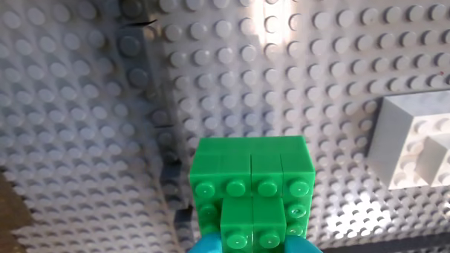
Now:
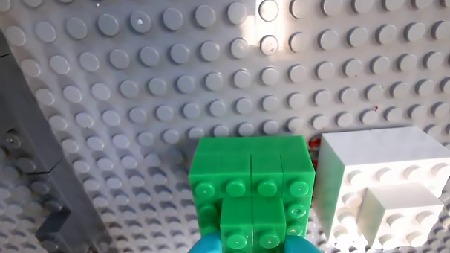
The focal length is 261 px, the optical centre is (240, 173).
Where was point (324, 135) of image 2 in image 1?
[387, 97]
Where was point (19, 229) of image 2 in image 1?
[116, 187]
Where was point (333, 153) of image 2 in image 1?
[400, 109]
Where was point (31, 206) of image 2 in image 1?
[135, 164]
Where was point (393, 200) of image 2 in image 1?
out of view
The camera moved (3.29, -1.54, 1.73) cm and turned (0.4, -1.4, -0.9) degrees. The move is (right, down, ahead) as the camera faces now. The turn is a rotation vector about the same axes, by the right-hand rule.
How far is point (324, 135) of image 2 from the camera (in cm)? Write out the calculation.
In image 1: (387, 97)
Lens distortion: small
Corrected for the turn = (387, 97) rotated by (-0.4, 1.4, 0.9) degrees = (396, 100)
Shift in x = 396 - 324 = 72 px
Pixels from centre = 396 - 240 = 156 px
Depth = (focal length · move right - pixels from centre · move ahead) / shift = (261 · 3.29 - 156 · 1.73) / 72 = (858.69 - 269.88) / 72 = 588.81 / 72 = 8.2 cm
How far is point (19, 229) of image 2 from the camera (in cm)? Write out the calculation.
In image 1: (116, 187)
Lens distortion: small
Corrected for the turn = (116, 187) rotated by (-0.4, 1.4, 0.9) degrees = (123, 187)
Shift in x = 123 - 19 = 104 px
Pixels from centre = 123 - 240 = -117 px
Depth = (focal length · move right - pixels from centre · move ahead) / shift = (261 · 3.29 - (-117) · 1.73) / 104 = (858.69 - (-202.41)) / 104 = 1061.1 / 104 = 10.2 cm
